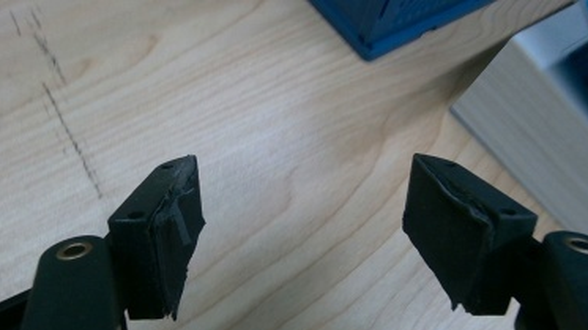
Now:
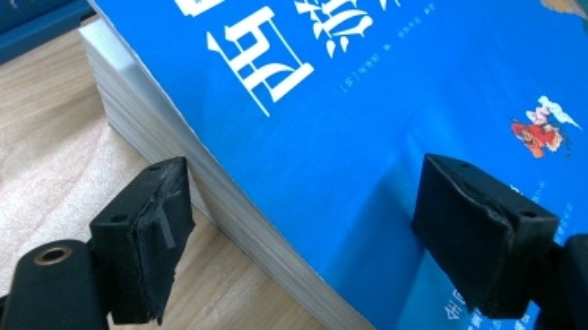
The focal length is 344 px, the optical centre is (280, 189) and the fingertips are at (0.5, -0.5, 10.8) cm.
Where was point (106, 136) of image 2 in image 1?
[445, 123]
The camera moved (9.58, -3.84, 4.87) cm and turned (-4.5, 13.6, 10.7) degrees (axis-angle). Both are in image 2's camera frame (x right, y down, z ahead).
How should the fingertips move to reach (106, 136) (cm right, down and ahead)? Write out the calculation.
In image 1: (445, 123)
Lens distortion: small
Without the rotation = (445, 123) rotated by (4.5, -13.6, -10.7) degrees = (340, 80)
Shift in x = 340 - 106 = 234 px
Pixels from centre = 340 - 280 = 60 px
Depth = (focal length * move right - pixels from centre * move ahead) / shift = (344 * 9.58 - 60 * 4.87) / 234 = (3295.52 - 292.2) / 234 = 3003.32 / 234 = 12.8 cm
Right of the camera = (x - centre x) * depth / focal length = (106 - 280) * 12.8 / 344 = -6.5 cm
Down from the camera = (y - centre y) * depth / focal length = (136 - 189) * 12.8 / 344 = -2.0 cm
From the fingertips = (right, down, depth) - fingertips = (-6.5, -2.0, 12.8) - (0.5, -0.5, 10.8) = (-7.0, -1.5, 2.0) cm
Between the fingers? no
